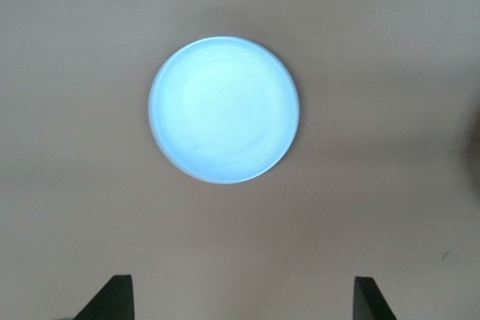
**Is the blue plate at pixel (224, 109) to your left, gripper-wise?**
Yes

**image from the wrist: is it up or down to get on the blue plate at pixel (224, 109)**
up

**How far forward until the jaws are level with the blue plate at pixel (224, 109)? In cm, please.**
37.2

